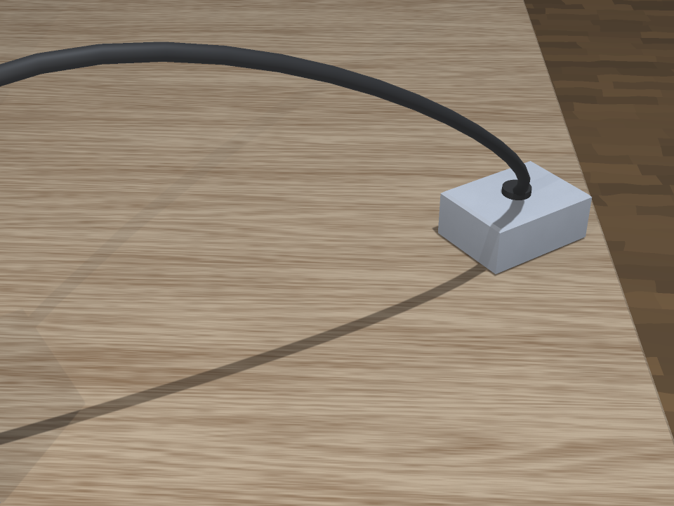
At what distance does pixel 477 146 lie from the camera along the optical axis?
33.72 inches

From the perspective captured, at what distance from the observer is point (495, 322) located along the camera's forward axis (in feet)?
2.133

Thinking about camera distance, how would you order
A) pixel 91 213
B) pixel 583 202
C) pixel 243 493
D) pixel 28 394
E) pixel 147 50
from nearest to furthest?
1. pixel 147 50
2. pixel 243 493
3. pixel 28 394
4. pixel 583 202
5. pixel 91 213

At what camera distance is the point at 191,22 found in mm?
1103

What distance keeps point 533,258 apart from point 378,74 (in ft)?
1.128

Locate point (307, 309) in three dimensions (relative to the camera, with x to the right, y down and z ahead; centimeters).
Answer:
(-1.9, 3.8, 66.2)

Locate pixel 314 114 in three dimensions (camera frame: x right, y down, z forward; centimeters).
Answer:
(-2.1, -12.7, 90.9)

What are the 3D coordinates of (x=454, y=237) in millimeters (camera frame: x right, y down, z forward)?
(85, -11, 721)

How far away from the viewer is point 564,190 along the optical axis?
2.359 ft

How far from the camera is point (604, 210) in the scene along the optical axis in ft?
7.187

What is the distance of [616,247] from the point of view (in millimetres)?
2069

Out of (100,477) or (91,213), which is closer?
(100,477)

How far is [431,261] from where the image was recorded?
0.710m

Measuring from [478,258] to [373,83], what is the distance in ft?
0.798

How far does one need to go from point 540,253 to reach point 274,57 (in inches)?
12.79

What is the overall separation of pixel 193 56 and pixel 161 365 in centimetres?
24.6

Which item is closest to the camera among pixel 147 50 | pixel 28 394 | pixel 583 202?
pixel 147 50

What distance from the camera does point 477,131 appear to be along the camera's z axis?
1.863ft

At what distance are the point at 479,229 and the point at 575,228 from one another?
0.079 m

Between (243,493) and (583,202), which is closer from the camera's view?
(243,493)

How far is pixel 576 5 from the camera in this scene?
327.6cm

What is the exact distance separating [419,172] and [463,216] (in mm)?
123
